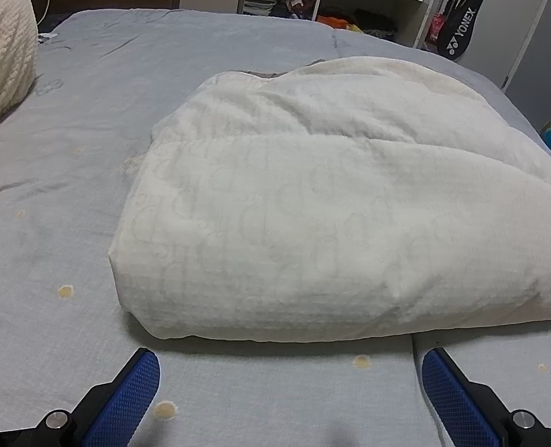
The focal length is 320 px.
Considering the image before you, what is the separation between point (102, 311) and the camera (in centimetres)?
17.0

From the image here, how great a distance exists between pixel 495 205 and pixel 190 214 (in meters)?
0.185

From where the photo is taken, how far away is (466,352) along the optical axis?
193 mm

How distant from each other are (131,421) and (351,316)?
0.116 metres

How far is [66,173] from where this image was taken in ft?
0.849

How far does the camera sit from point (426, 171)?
7.25 inches

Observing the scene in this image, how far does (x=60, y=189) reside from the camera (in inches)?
9.53

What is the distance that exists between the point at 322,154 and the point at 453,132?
0.104m

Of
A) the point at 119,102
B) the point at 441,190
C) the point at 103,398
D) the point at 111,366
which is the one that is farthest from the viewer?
the point at 119,102

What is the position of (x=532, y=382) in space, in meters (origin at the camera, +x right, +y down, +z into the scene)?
(0.206, 0.120, 0.174)

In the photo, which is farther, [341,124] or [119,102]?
[119,102]

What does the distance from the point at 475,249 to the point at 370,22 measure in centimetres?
189.2

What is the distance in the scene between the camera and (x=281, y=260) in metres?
0.154

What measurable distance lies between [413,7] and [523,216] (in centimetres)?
165.7

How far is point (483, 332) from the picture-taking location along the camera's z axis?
0.207 meters

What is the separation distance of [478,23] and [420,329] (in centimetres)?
210.2

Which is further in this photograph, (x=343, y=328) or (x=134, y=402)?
(x=343, y=328)

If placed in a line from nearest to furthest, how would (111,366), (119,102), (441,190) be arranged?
(111,366), (441,190), (119,102)

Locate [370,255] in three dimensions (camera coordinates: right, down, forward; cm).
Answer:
(4.7, 1.5, 15.7)

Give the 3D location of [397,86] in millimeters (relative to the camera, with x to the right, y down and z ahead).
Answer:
(95, -113, 232)

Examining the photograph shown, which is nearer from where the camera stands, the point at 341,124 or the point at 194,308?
the point at 194,308

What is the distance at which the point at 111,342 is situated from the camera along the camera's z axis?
15.8 centimetres

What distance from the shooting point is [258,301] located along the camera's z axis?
0.494 feet
